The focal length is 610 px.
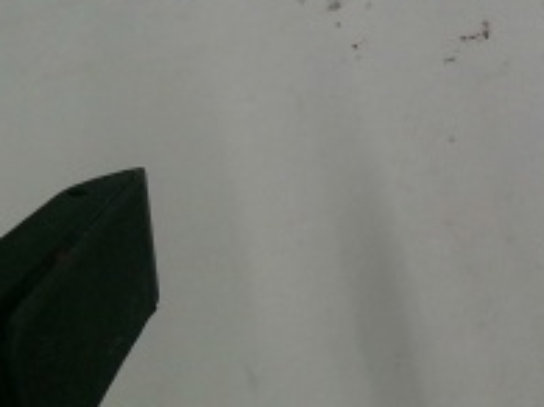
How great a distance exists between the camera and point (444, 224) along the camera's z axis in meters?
0.23

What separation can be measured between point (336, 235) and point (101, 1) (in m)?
0.15

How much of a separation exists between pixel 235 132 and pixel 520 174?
11.9 centimetres

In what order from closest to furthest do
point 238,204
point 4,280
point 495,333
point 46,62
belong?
point 4,280 < point 495,333 < point 238,204 < point 46,62

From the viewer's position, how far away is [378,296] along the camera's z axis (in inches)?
9.09

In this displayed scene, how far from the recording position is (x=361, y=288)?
0.23m

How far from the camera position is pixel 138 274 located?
0.10m

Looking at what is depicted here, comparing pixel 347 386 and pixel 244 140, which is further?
pixel 244 140

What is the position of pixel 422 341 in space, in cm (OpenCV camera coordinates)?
(5.6, 5.1, 22.4)

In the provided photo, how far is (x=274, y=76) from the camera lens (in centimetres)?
26.1

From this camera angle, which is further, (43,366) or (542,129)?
(542,129)

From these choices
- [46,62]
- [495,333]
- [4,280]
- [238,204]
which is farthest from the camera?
[46,62]

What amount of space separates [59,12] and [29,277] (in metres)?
0.24

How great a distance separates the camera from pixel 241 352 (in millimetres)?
234

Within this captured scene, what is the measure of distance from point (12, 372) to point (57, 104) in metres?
0.22

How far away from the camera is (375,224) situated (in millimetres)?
238

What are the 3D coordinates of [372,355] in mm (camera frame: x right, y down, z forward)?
(38, 56, 226)

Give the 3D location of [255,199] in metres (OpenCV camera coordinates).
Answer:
(-0.006, -0.002, 0.248)

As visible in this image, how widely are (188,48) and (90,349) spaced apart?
0.21 m

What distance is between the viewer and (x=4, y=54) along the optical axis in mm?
283

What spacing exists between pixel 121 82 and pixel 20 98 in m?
0.04

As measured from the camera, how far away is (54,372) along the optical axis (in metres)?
0.07

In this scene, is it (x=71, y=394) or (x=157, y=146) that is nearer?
(x=71, y=394)
